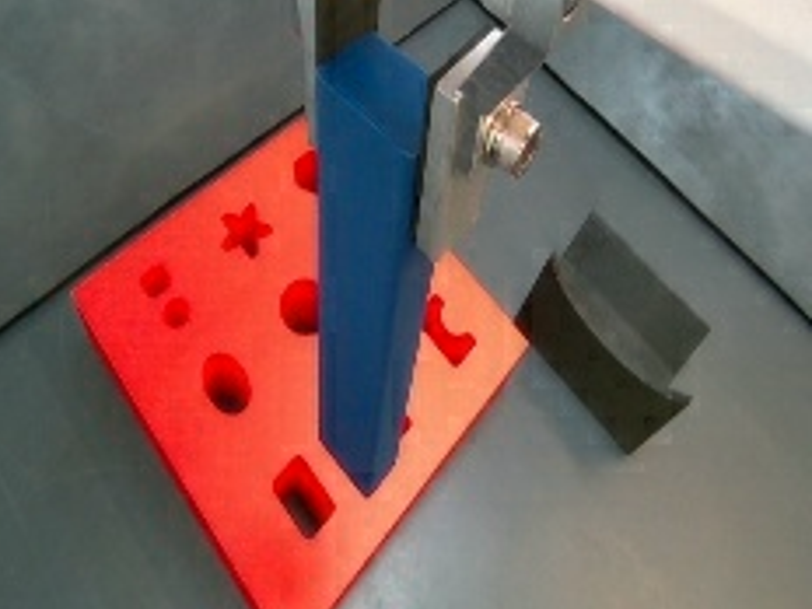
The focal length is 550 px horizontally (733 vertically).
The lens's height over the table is 38.1 cm.
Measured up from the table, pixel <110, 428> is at 0.0 cm.
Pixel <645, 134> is 1.7 cm above the table.
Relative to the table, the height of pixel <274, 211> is 4.9 cm.
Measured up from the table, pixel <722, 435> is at 0.0 cm.
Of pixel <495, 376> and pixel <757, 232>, pixel <757, 232> is lower.
